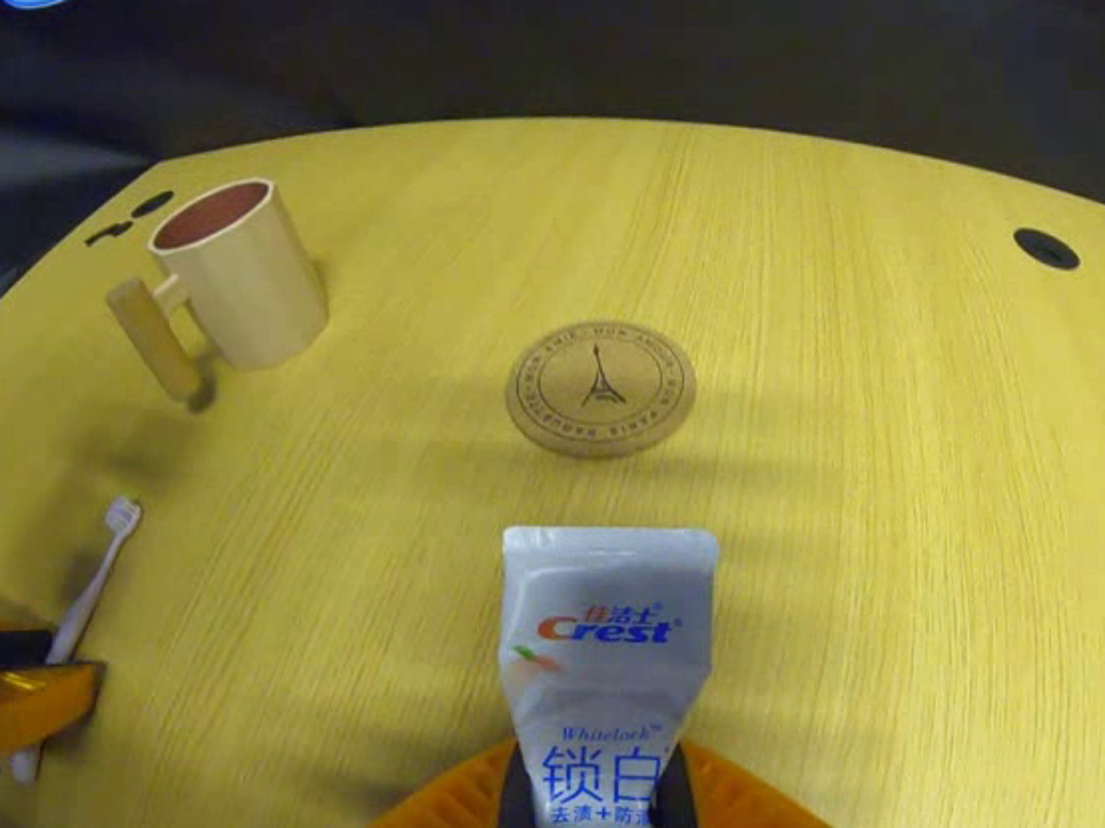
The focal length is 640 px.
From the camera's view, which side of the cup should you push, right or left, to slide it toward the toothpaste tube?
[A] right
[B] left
B

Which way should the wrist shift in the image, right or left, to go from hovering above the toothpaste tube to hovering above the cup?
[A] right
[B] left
B

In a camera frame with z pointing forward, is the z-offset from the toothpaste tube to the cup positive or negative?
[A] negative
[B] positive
B

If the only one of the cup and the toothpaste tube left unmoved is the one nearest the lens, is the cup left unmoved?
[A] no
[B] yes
A

